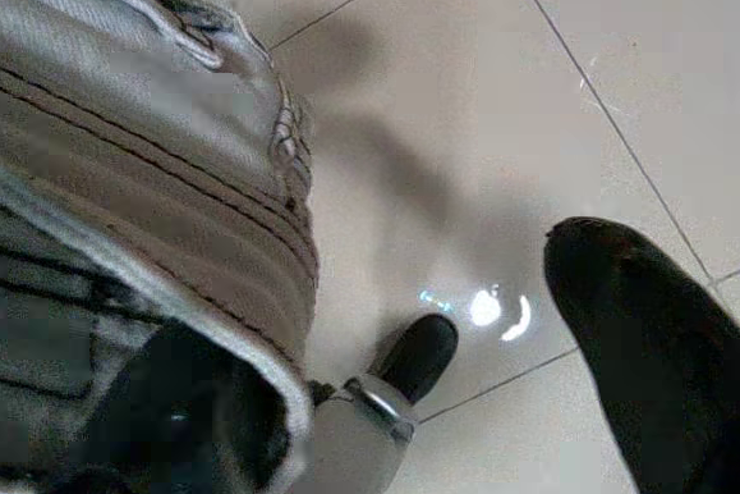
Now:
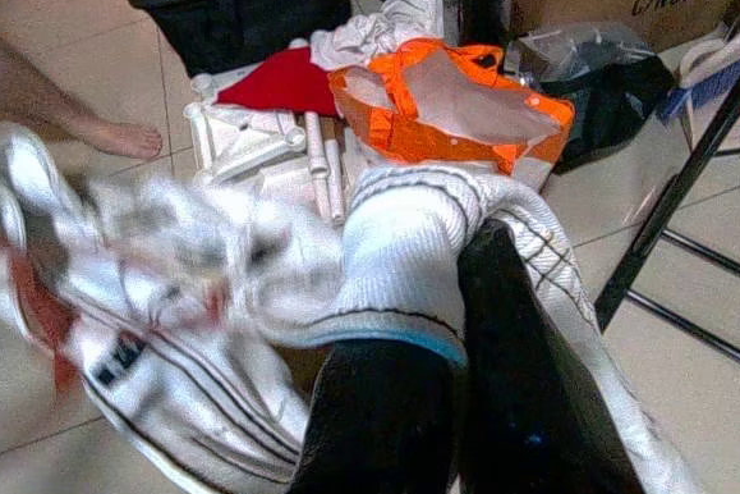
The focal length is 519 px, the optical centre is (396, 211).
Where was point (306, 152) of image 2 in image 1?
out of view
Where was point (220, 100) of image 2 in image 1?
out of view
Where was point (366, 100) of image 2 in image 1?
out of view
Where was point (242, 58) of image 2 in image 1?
out of view
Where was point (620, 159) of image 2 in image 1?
out of view
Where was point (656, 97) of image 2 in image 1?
out of view
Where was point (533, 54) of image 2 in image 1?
out of view
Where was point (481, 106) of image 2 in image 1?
out of view
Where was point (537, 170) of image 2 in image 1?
out of view
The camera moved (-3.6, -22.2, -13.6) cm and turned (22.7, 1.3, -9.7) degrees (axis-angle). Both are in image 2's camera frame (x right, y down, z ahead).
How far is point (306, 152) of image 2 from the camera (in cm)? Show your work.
In image 1: out of view, so can't triangulate
Depth by eye ≈ 107.1 cm
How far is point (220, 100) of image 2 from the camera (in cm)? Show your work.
In image 1: out of view, so can't triangulate
Depth by eye ≈ 114.1 cm
